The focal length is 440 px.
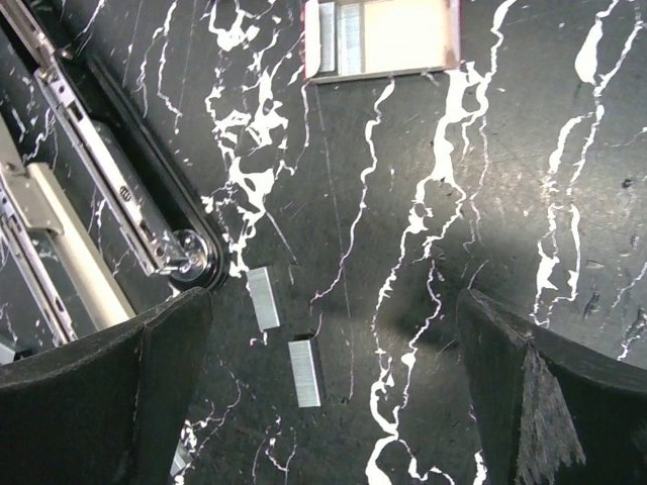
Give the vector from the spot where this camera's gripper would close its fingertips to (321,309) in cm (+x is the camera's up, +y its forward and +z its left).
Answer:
(-1.7, 8.6, 0.3)

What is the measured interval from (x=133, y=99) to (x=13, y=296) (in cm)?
15.8

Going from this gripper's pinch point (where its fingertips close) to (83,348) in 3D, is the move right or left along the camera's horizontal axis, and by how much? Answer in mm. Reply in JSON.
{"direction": "left", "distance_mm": 54}

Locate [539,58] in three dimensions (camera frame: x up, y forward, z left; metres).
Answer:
(0.086, 0.196, -0.100)

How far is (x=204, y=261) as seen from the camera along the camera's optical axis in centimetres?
24.4

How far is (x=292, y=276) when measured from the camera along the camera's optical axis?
24.0cm

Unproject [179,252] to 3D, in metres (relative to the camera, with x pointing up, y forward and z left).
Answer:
(-0.005, 0.232, 0.074)

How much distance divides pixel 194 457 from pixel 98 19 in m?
0.269

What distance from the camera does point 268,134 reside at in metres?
0.241

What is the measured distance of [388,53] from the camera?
21.2 cm

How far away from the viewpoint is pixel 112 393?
0.091 meters

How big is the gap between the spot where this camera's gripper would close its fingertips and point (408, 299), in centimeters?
8.3

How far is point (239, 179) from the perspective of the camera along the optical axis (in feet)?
0.813

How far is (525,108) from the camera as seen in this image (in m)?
0.199

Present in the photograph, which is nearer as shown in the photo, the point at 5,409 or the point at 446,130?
the point at 5,409

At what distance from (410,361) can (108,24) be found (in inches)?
10.34

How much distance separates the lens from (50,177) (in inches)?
11.23

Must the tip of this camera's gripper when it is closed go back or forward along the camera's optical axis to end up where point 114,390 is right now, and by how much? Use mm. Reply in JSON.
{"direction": "back", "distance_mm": 57}

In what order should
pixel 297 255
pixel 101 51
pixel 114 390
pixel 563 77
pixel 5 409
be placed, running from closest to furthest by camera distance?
pixel 5 409
pixel 114 390
pixel 563 77
pixel 297 255
pixel 101 51

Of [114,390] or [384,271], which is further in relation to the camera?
[384,271]

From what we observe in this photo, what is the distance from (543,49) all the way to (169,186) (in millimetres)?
205

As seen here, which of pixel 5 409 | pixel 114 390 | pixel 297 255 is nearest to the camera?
pixel 5 409

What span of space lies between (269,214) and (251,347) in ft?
0.247

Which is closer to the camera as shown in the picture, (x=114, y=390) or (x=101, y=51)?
(x=114, y=390)

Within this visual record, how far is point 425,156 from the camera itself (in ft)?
0.705

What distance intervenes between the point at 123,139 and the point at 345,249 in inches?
5.53

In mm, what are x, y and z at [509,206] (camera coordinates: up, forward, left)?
(17, 203, -89)
